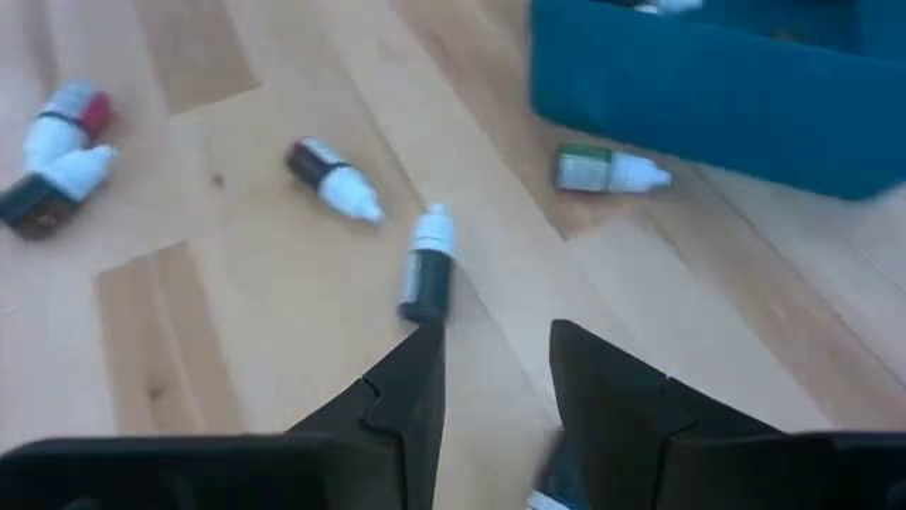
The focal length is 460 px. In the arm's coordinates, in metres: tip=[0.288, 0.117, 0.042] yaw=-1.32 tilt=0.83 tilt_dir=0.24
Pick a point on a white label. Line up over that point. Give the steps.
White label: at (583, 172)
Where the gripper would land: (480, 388)
Offset right in the image ≈ 0.044 m
Offset up in the image ≈ 0.088 m
Image right, in the arm's axes = (cos(yaw), sin(yaw)) = (cos(-1.32), sin(-1.32)) = (0.248, -0.969)
Image up, in the arm's axes = (-sin(yaw), cos(yaw)) = (0.969, 0.248)
Move = offset right × image right + offset up × image up = 0.044 × (0.248, -0.969) + 0.088 × (0.969, 0.248) = (0.096, -0.021) m
New position = tip + move = (0.288, 0.117) + (0.096, -0.021) = (0.384, 0.096) m
Distance to move = √(0.096² + (-0.021)²) = 0.098 m
Lined up to begin with (within 0.02 m)? 0.098 ≥ 0.02, so no
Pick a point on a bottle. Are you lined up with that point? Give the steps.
Bottle: at (316, 163)
Where the gripper would land: (480, 388)
Offset right in the image ≈ -0.066 m
Offset up in the image ≈ 0.087 m
Image right, in the arm's axes = (cos(yaw), sin(yaw)) = (cos(-1.32), sin(-1.32)) = (0.248, -0.969)
Image up, in the arm's axes = (-sin(yaw), cos(yaw)) = (0.969, 0.248)
Move = offset right × image right + offset up × image up = -0.066 × (0.248, -0.969) + 0.087 × (0.969, 0.248) = (0.068, 0.086) m
New position = tip + move = (0.288, 0.117) + (0.068, 0.086) = (0.356, 0.203) m
Distance to move = √(0.068² + 0.086²) = 0.110 m
Lined up (within 0.02 m)? 0.110 ≥ 0.02, so no
